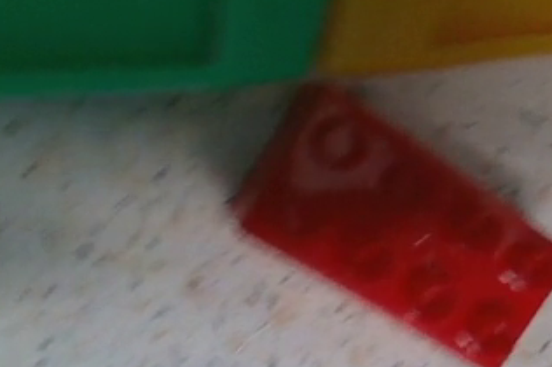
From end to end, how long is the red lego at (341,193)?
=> About 64 millimeters.
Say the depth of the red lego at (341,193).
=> About 125 millimeters.
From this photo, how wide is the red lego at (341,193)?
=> About 29 millimeters.
